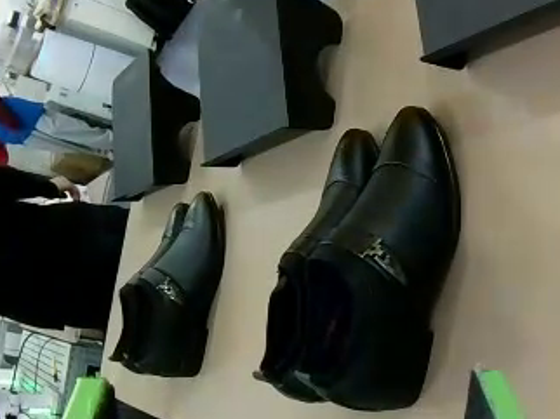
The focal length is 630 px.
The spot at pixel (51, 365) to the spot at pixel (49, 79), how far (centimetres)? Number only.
234.8
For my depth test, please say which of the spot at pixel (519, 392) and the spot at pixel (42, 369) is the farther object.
spot at pixel (42, 369)
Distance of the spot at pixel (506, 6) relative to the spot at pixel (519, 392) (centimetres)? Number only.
28.9
